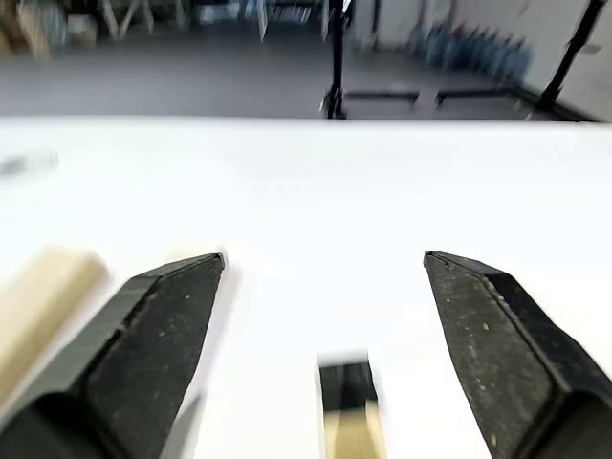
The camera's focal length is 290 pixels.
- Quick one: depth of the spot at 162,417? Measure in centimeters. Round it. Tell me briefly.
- I'd say 6 centimeters.
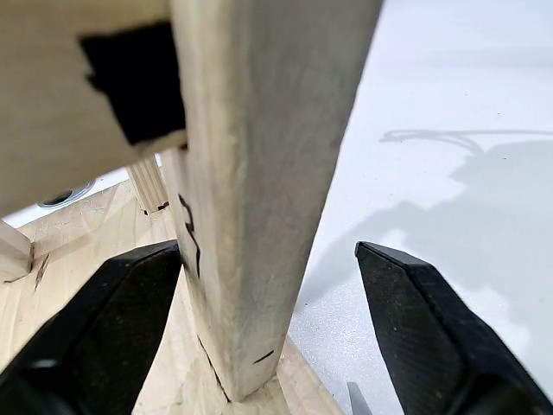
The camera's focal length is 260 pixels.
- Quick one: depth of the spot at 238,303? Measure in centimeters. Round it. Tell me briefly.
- I'd say 6 centimeters.
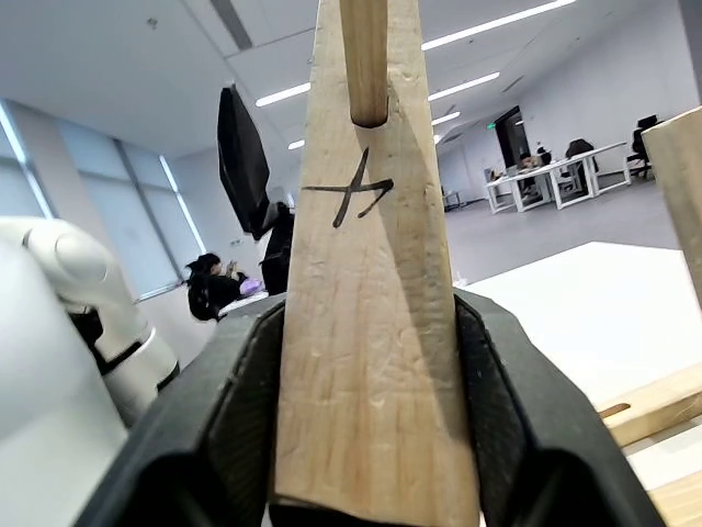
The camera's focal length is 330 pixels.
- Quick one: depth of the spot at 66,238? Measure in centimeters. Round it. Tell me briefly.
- I'd say 29 centimeters.
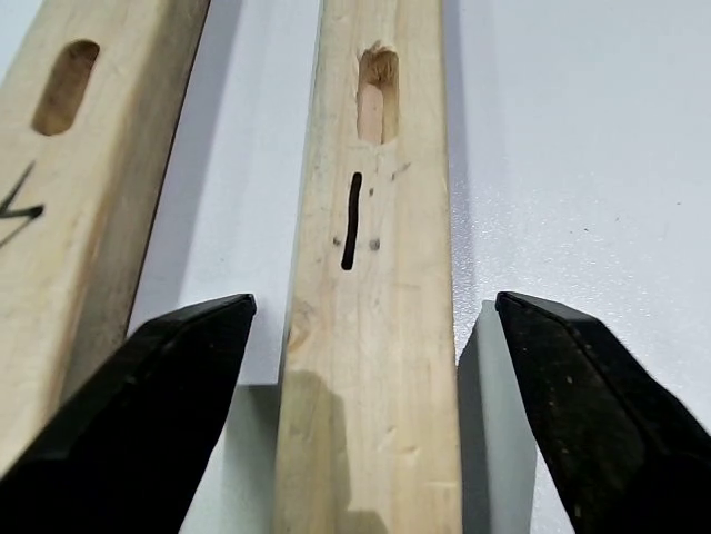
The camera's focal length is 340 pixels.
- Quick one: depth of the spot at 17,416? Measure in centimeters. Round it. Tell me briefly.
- I'd say 7 centimeters.
